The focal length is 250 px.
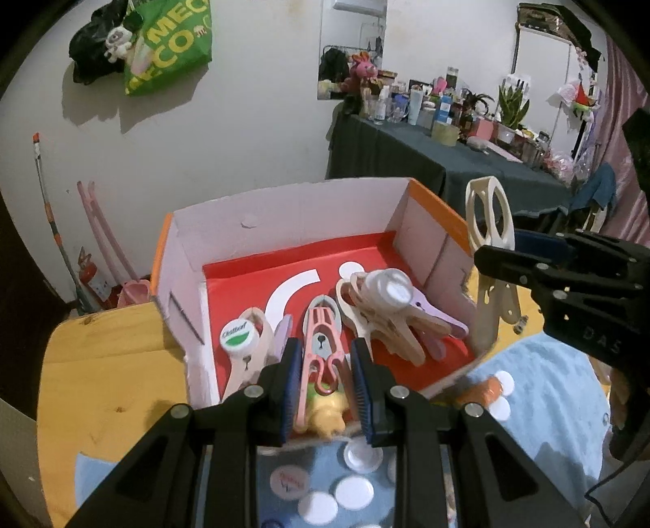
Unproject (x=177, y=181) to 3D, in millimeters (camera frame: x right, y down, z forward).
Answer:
(-638, -435, 877)

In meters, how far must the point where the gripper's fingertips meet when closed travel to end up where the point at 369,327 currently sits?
0.114

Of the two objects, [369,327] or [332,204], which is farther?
[332,204]

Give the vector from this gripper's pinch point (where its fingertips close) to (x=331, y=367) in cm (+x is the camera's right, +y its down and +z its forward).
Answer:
(0.3, 0.4, -2.2)

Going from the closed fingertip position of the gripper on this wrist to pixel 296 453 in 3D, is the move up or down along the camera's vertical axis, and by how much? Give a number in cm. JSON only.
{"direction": "down", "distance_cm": 10.6}

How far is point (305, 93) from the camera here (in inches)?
31.78

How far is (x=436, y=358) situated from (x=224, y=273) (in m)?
0.254

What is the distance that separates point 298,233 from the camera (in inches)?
11.25

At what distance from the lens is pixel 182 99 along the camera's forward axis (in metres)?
0.640

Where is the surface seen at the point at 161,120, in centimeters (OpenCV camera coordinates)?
(-64.1, -63.1, 66.0)

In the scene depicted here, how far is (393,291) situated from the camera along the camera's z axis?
8.49 inches

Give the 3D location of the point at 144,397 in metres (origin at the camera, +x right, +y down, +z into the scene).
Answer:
(-0.190, 0.121, 0.189)

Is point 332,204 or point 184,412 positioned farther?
point 332,204

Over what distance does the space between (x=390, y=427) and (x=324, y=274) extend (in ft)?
0.816

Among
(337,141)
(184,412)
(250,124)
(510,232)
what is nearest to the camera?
(184,412)

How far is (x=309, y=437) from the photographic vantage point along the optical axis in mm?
157

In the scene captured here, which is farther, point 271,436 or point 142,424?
point 142,424

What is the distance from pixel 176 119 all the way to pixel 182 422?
1071 millimetres

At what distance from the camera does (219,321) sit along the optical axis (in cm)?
25.3

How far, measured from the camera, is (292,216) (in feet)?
0.875

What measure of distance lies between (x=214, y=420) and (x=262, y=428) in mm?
15

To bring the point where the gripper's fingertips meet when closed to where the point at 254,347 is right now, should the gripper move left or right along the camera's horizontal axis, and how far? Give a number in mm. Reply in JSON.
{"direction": "left", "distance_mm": 56}

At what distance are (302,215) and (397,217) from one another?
0.129 meters

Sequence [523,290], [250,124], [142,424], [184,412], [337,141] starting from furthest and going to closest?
1. [337,141]
2. [250,124]
3. [523,290]
4. [142,424]
5. [184,412]

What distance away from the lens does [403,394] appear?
73 millimetres

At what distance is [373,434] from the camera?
2.45 inches

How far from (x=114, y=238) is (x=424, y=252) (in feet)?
4.295
